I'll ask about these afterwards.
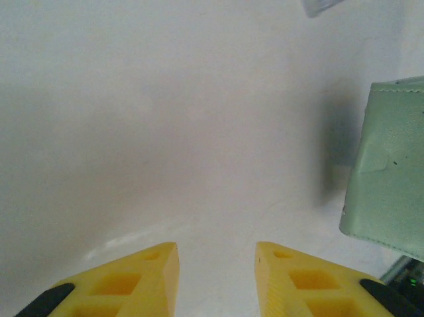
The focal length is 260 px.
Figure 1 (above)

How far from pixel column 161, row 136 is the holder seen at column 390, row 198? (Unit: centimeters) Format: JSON {"result_cm": 13.4}
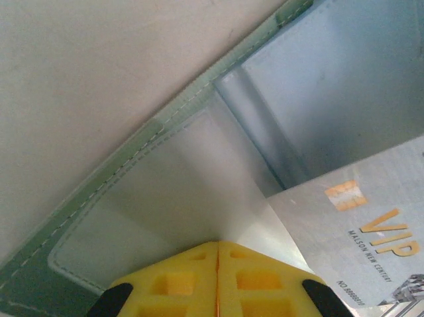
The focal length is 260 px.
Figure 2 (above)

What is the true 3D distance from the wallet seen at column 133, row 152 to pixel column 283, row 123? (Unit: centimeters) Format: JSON {"result_cm": 4.8}
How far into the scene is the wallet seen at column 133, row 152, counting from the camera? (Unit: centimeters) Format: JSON {"result_cm": 7.3}
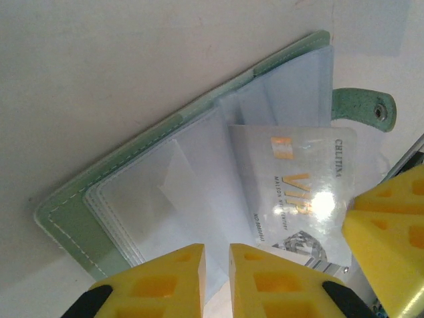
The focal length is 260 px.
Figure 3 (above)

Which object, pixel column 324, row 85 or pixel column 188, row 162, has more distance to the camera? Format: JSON {"result": "pixel column 324, row 85"}
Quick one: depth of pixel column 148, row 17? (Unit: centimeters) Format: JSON {"result_cm": 8.7}
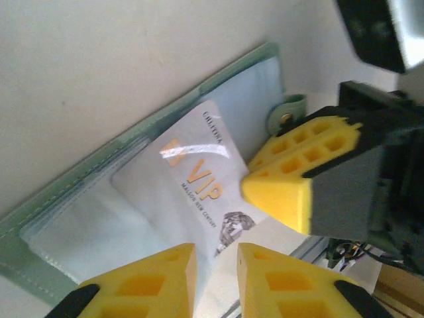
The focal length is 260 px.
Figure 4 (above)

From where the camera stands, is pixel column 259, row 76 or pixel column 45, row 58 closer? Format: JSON {"result": "pixel column 45, row 58"}
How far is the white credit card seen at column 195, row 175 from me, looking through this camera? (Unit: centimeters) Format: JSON {"result_cm": 12.9}
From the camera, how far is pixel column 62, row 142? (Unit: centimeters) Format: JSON {"result_cm": 9.1}
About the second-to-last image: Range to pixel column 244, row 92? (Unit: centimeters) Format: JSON {"result_cm": 11.9}
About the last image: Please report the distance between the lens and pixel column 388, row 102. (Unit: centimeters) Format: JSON {"result_cm": 13.2}
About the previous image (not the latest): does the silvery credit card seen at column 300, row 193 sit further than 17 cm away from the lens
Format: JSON {"result": false}
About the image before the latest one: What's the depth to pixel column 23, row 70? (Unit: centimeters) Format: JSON {"result_cm": 7.0}
